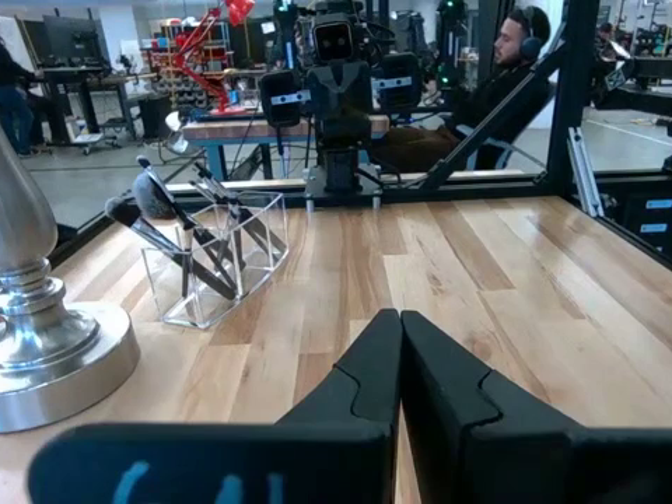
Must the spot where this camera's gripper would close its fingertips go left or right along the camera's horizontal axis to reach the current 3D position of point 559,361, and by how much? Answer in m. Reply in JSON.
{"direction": "right", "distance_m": 0.162}

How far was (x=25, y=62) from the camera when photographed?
4209 mm

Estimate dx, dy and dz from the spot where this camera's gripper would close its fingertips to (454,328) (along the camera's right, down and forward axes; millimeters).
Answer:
(91, 49, 296)

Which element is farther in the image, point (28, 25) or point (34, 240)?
point (28, 25)

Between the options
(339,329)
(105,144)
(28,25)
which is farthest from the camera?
(105,144)

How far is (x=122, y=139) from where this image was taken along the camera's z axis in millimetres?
4895

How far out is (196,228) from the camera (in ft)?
1.511

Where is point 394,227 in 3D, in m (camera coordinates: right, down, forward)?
(0.084, -0.035, 0.645)

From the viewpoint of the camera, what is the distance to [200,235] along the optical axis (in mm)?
462

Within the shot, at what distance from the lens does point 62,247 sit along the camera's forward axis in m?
0.606

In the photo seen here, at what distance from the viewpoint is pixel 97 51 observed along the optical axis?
178.86 inches

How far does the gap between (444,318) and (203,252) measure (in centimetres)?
24.5

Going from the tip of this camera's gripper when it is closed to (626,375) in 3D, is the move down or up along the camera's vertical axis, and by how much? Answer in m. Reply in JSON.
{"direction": "down", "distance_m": 0.074}

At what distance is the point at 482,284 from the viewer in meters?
0.473

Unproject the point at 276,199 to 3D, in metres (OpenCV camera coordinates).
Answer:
(-0.082, -0.074, 0.646)

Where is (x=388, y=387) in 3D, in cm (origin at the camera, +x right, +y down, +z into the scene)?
(0.8, 2.0, 6.8)

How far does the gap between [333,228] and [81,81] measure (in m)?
4.894

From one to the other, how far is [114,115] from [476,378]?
5588 mm

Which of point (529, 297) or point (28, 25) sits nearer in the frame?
point (529, 297)

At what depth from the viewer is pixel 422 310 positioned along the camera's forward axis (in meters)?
0.437

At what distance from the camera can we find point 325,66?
0.543m

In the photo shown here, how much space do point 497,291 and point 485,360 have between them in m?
0.119

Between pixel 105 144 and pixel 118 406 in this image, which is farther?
pixel 105 144

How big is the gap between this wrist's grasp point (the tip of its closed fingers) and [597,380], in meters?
0.292

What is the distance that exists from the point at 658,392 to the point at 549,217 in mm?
377

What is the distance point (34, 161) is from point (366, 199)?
4.895 meters

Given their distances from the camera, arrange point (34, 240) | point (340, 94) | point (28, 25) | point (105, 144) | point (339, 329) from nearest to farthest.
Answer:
point (34, 240)
point (339, 329)
point (340, 94)
point (28, 25)
point (105, 144)
